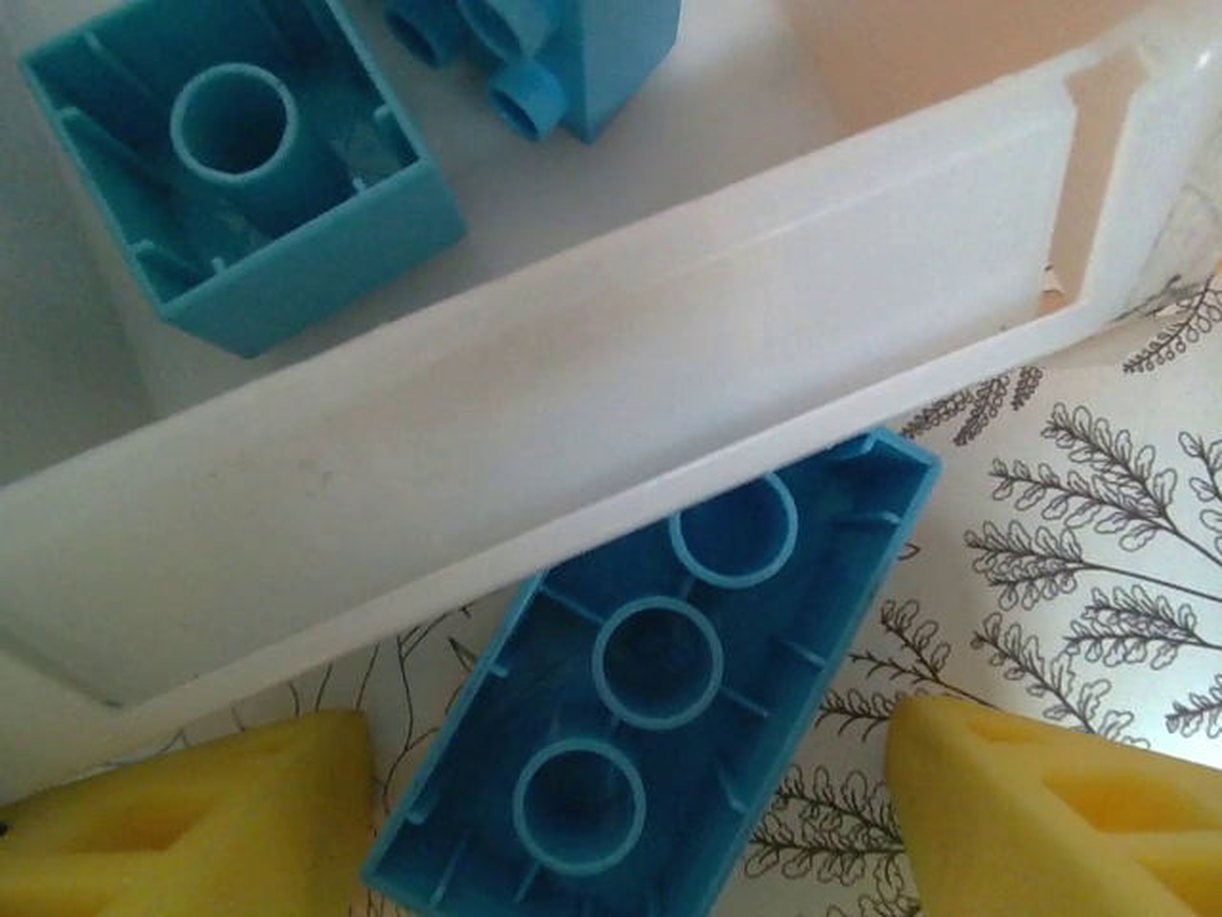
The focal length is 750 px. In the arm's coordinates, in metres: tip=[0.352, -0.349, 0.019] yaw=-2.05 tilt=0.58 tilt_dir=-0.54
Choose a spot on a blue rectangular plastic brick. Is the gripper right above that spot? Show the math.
Blue rectangular plastic brick: pixel (634, 698)
Spot straight below the gripper: (631, 732)
Gap right in the picture ≈ 0.000 m
Gap up in the picture ≈ 0.007 m
Picture right, in the arm's axes = (cos(yaw), sin(yaw)) = (cos(-2.05), sin(-2.05)) = (-0.461, -0.887)
Picture up, in the arm's axes = (-sin(yaw), cos(yaw)) = (0.887, -0.461)
Move = gap right × picture right + gap up × picture up = 0.000 × (-0.461, -0.887) + 0.007 × (0.887, -0.461) = (0.006, -0.003) m
Target = tip + move = (0.352, -0.349) + (0.006, -0.003) = (0.358, -0.352) m
Distance to move = √(0.006² + (-0.003)²) = 0.007 m
Lined up (within 0.02 m)? 0.007 < 0.02, so yes
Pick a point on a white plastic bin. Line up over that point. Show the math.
White plastic bin: pixel (804, 243)
Spot straight below the gripper: (631, 732)
Gap right in the picture ≈ 0.011 m
Gap up in the picture ≈ 0.044 m
Picture right, in the arm's axes = (cos(yaw), sin(yaw)) = (cos(-2.05), sin(-2.05)) = (-0.461, -0.887)
Picture up, in the arm's axes = (-sin(yaw), cos(yaw)) = (0.887, -0.461)
Move = gap right × picture right + gap up × picture up = 0.011 × (-0.461, -0.887) + 0.044 × (0.887, -0.461) = (0.034, -0.030) m
Target = tip + move = (0.352, -0.349) + (0.034, -0.030) = (0.386, -0.379) m
Distance to move = √(0.034² + (-0.030)²) = 0.045 m
Lined up to begin with (within 0.02 m)? 0.045 ≥ 0.02, so no
